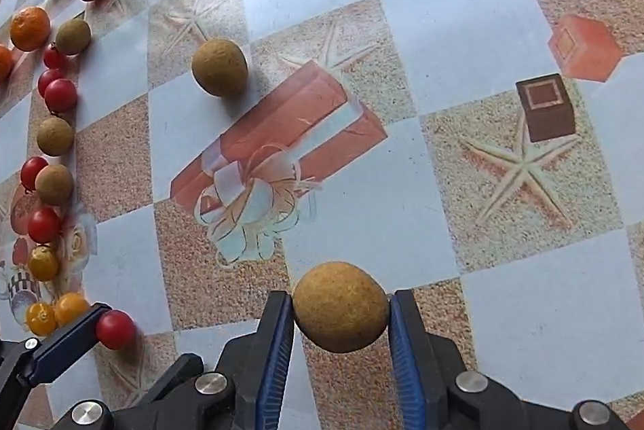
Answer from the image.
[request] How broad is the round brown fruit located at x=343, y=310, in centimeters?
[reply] 2.7 cm
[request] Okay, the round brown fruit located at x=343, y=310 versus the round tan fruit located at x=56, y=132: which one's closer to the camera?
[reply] the round brown fruit
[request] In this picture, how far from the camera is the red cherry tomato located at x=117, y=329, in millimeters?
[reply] 176 mm
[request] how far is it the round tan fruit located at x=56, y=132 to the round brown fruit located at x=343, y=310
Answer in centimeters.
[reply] 20.9 cm
